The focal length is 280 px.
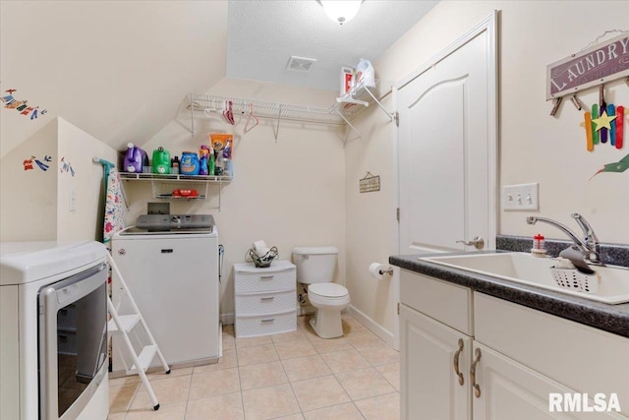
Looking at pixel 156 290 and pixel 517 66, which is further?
pixel 156 290

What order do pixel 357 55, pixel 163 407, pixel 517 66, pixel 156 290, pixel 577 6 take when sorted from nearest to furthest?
1. pixel 577 6
2. pixel 517 66
3. pixel 163 407
4. pixel 156 290
5. pixel 357 55

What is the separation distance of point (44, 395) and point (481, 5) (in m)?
2.53

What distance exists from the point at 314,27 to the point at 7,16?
167cm

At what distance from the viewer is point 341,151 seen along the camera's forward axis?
321cm

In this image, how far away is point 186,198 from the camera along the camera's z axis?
2.62 m

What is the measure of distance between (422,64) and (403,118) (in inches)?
14.7

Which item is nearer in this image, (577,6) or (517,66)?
(577,6)

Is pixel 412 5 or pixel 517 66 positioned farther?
pixel 412 5

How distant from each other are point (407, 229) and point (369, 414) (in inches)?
47.2

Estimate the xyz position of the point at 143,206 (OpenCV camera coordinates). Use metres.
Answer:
(-1.55, -0.04, 2.59)

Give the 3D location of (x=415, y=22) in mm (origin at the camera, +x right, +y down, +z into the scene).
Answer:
(723, -1347, 2039)

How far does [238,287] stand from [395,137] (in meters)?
1.85

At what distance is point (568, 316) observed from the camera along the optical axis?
621 millimetres

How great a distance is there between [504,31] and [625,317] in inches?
55.9

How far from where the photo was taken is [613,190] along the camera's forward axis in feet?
3.29

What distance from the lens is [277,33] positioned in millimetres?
2143

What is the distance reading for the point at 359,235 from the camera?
2889 mm

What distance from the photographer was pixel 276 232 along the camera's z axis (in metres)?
2.98

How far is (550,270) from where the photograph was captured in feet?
3.38

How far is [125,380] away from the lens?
1892 mm

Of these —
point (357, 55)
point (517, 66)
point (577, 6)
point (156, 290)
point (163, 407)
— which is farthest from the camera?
point (357, 55)

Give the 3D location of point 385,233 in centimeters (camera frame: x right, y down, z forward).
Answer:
(61, 20, 243)
